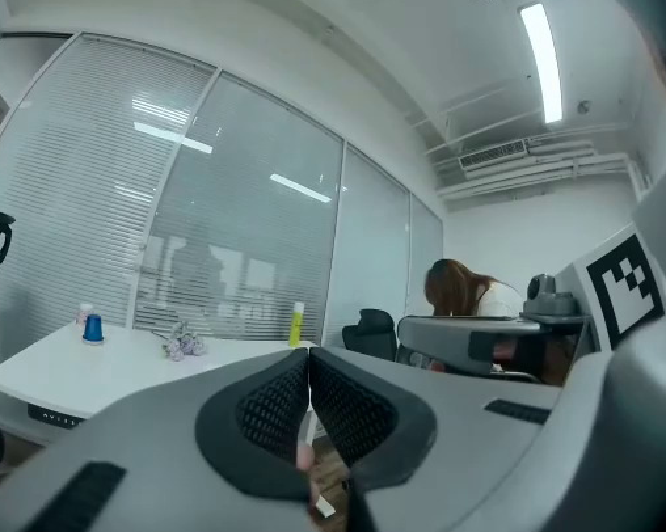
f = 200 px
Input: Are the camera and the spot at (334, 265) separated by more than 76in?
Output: No
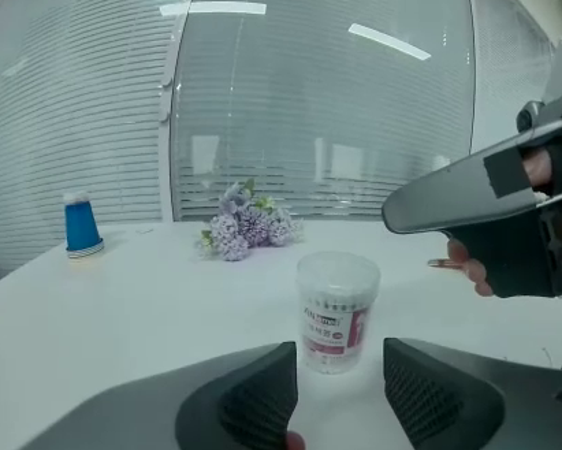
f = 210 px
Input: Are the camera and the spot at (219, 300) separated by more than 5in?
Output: Yes
